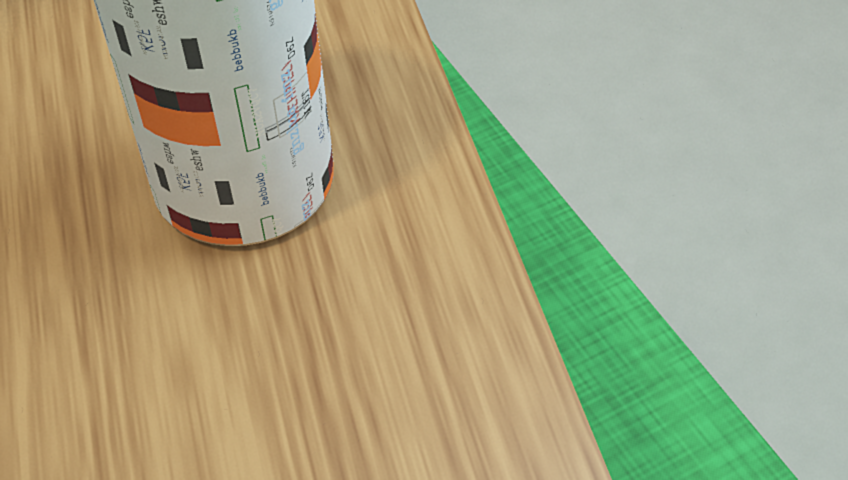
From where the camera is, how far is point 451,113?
46.4 cm

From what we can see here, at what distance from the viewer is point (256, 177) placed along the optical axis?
39.6 cm

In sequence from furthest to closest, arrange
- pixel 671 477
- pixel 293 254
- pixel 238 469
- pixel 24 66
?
1. pixel 671 477
2. pixel 24 66
3. pixel 293 254
4. pixel 238 469

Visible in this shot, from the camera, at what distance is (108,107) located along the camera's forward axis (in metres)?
0.470

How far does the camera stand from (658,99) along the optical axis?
1770mm

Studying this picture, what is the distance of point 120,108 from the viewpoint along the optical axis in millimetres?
470

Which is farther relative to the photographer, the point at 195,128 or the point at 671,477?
the point at 671,477

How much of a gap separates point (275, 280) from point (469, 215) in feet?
0.239

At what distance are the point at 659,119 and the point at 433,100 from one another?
1.325 m

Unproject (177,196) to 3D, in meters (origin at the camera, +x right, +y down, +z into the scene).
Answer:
(-0.083, -0.015, 0.407)

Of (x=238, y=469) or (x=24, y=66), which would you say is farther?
(x=24, y=66)

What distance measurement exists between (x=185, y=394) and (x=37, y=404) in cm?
4.7

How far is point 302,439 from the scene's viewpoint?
377 mm

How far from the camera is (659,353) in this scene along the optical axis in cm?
61.5

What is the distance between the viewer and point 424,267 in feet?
1.371

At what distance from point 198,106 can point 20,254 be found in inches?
4.11

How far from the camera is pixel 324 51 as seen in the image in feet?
1.599

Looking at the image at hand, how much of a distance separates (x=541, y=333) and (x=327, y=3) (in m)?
0.185

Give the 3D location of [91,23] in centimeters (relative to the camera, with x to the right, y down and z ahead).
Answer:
(-13.8, -9.0, 50.1)

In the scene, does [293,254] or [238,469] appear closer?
[238,469]

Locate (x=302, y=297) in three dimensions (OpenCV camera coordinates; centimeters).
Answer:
(-4.1, 2.0, 41.1)

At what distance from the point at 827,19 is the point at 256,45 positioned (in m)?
1.681

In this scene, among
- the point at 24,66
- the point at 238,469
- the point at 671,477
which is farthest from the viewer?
the point at 671,477
